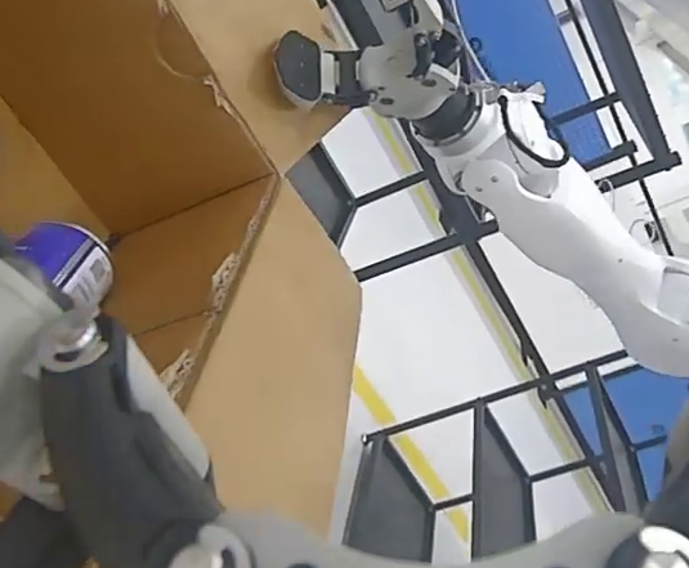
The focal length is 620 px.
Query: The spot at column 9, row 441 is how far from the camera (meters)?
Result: 0.09
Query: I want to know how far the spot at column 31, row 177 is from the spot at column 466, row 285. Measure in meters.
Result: 3.22
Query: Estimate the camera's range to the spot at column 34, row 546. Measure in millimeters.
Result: 93
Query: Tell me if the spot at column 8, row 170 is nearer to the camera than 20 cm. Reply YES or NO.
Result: NO.
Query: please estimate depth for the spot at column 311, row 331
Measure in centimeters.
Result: 43
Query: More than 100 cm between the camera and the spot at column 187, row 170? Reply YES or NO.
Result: NO.
